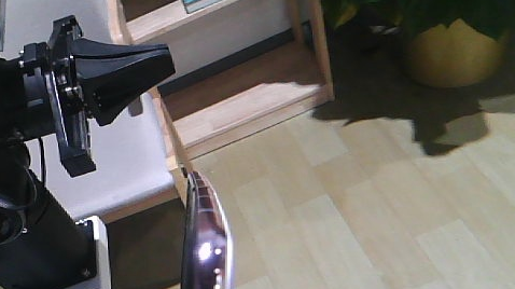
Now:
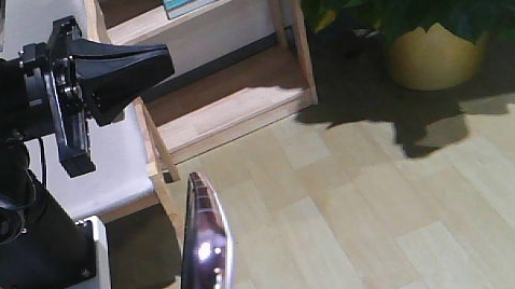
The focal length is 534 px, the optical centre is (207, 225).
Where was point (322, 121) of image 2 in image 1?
[339, 117]
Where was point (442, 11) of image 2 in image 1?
[464, 7]
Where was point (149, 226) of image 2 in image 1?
[164, 222]
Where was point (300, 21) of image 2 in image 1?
[318, 16]
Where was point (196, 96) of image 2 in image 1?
[211, 92]
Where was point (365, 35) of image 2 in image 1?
[383, 31]
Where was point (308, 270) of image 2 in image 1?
[326, 267]
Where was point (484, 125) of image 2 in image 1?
[505, 124]
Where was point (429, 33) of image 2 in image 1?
[450, 30]
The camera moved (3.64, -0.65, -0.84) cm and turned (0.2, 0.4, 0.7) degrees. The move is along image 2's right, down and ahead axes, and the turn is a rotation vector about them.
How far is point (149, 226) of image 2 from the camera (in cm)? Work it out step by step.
Same point in image 1: (164, 222)
Lens distortion: small
Without the rotation = (164, 222) rotated by (-0.2, -0.4, -0.7) degrees = (160, 224)
Shift in x = 160 - 149 = 11 px
Pixels from centre = 160 - 207 = -47 px
Depth = (focal length · move right - pixels from centre · move ahead) / shift = (534 · 3.64 - (-47) · (-0.84)) / 11 = (1943.76 - 39.48) / 11 = 1904.28 / 11 = 173.1 cm
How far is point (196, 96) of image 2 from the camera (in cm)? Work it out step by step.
Same point in image 1: (211, 92)
Lens distortion: small
Without the rotation = (211, 92) rotated by (-0.2, -0.4, -0.7) degrees = (206, 94)
Shift in x = 206 - 196 = 10 px
Pixels from centre = 206 - 207 = -1 px
Depth = (focal length · move right - pixels from centre · move ahead) / shift = (534 · 3.64 - (-1) · (-0.84)) / 10 = (1943.76 - 0.84) / 10 = 1942.92 / 10 = 194.3 cm
